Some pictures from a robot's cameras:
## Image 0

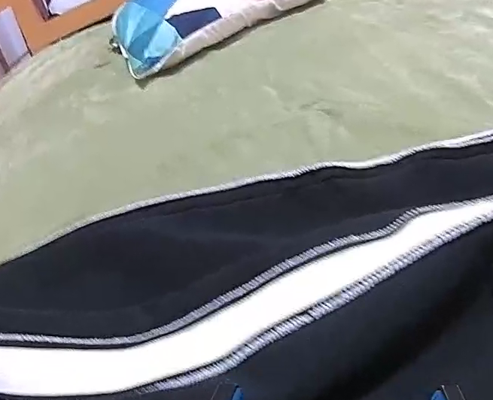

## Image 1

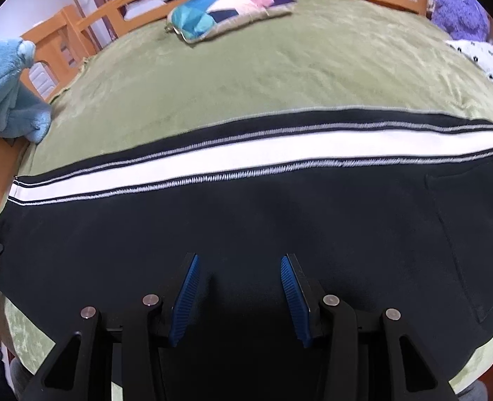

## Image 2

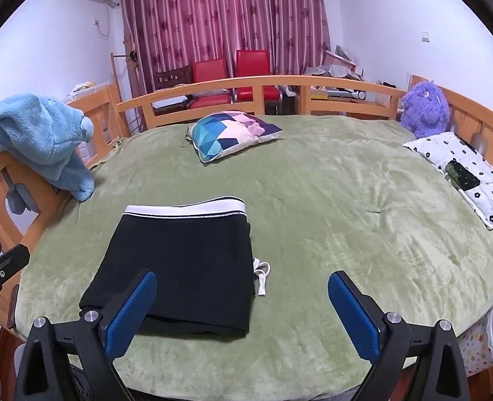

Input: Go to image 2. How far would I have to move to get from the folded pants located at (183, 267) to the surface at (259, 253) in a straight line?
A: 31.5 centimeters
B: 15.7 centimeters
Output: B
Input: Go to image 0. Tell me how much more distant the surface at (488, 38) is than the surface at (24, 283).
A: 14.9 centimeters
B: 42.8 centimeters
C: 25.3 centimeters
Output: A
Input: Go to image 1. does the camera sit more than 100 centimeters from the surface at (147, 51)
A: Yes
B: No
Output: B
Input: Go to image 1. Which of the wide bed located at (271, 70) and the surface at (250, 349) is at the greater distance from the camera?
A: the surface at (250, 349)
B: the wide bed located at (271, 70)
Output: B
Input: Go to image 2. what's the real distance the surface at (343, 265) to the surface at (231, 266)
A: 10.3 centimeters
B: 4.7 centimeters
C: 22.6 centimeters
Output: C
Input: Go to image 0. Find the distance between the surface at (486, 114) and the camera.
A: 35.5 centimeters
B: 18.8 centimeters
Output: A
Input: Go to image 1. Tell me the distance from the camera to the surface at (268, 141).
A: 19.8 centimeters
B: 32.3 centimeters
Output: A
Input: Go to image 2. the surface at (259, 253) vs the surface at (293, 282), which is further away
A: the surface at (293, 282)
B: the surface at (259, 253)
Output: B
